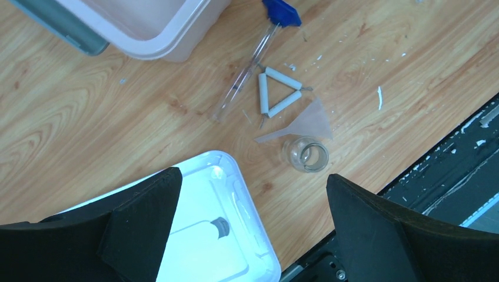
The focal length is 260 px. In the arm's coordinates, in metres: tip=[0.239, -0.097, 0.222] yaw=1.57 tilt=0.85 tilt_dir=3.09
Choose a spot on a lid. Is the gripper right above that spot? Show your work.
Lid: at (219, 249)
Where the gripper would land: (246, 152)
Gap right in the picture ≈ -0.038 m
Gap up in the picture ≈ -0.141 m
Picture right, in the arm's axes = (cos(yaw), sin(yaw)) = (cos(1.57), sin(1.57)) = (0.001, 1.000)
Picture up, in the arm's axes = (-sin(yaw), cos(yaw)) = (-1.000, 0.001)
Move = gap right × picture right + gap up × picture up = -0.038 × (0.001, 1.000) + (-0.141) × (-1.000, 0.001) = (0.141, -0.038) m
Target = tip + move = (0.239, -0.097) + (0.141, -0.038) = (0.380, -0.135) m
Length of the move = √(0.141² + (-0.038)²) = 0.146 m
Lined up (within 0.02 m)? 0.146 ≥ 0.02, so no
